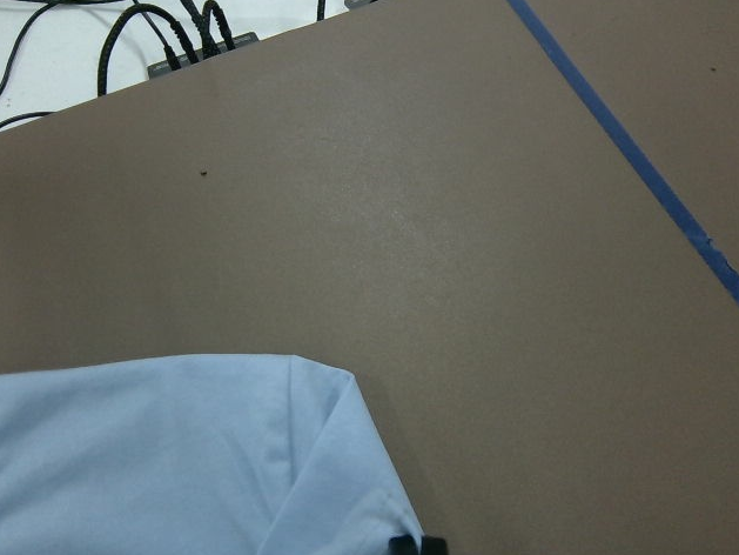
Input: How much further away from here is the spot at [348, 75] than the spot at [205, 253]?
Output: 0.046 m
Input: I want the one farther from the camera, the spot at [194, 187] or the spot at [697, 331].
Output: the spot at [194, 187]
Input: The spot at [512, 222] is how far from the camera?
Output: 0.278 m
Input: In this picture, how far from the camera is the spot at [193, 450]?
Output: 0.235 m
Input: Estimate how far from the lens the spot at [365, 509] is.
Output: 0.201 m
Input: Please estimate how far the spot at [348, 75] lies from the spot at [194, 187].
Output: 0.112 m
